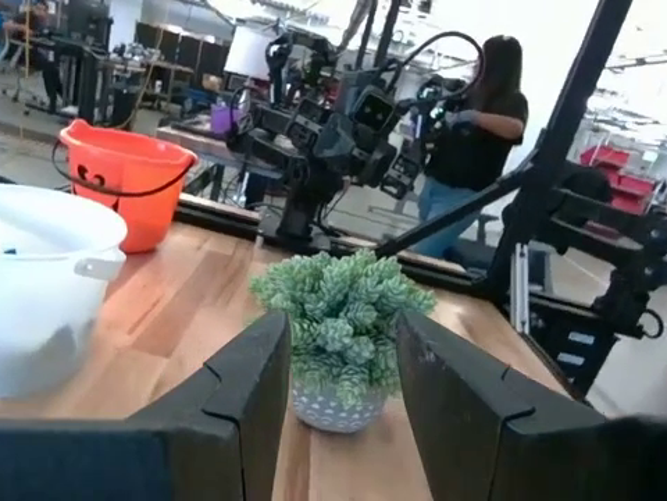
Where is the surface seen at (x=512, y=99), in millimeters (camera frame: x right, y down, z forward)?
(742, -629, 1922)

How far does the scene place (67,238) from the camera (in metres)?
0.379

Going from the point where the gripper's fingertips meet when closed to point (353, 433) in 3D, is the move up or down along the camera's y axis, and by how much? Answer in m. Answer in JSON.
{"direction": "down", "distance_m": 0.132}

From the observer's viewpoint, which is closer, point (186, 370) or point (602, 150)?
point (186, 370)

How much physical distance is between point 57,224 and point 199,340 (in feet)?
0.544

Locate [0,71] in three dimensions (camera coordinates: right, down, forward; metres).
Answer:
(-4.003, -2.150, 5.147)

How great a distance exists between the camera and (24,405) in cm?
29.8

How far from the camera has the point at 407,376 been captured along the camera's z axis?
97 mm

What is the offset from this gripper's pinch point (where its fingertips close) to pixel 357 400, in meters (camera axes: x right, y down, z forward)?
(0.012, 0.081, 0.194)

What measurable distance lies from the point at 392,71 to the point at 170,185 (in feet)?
1.106

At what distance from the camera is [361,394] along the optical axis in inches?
11.96

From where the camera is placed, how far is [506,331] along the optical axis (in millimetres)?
686

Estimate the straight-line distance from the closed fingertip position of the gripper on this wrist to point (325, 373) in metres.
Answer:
0.212

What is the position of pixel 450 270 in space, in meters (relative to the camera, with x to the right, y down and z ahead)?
(0.216, 0.037, 0.847)

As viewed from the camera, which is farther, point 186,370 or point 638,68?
point 638,68

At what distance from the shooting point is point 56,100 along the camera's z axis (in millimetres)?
4998

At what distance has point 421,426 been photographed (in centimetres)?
8.9

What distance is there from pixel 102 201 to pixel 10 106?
5.856m

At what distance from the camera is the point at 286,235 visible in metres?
0.761

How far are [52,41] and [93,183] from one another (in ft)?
18.037

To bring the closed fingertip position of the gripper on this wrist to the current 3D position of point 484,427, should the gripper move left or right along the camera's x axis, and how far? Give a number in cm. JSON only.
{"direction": "right", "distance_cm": 1.8}

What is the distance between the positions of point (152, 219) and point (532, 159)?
1.907 ft

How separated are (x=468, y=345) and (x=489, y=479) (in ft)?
0.082

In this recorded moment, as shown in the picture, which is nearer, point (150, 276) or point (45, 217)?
point (45, 217)

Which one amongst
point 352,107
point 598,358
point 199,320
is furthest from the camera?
point 598,358

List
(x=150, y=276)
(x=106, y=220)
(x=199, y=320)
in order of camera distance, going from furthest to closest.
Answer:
(x=150, y=276) > (x=199, y=320) > (x=106, y=220)

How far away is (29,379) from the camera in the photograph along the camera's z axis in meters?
0.303
